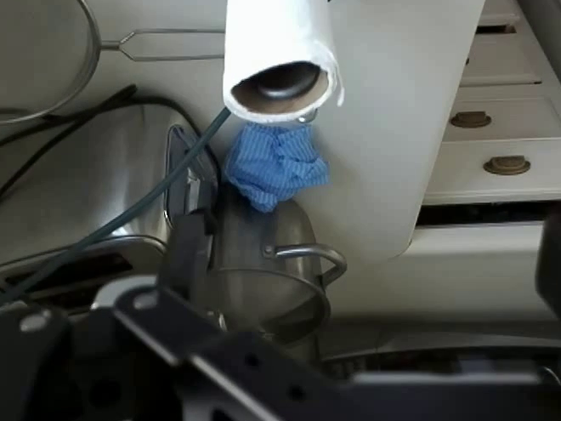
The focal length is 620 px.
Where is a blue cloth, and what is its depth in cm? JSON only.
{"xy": [275, 164], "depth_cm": 71.7}
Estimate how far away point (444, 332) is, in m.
1.091
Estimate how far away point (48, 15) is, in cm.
58.7
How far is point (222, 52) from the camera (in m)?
0.633
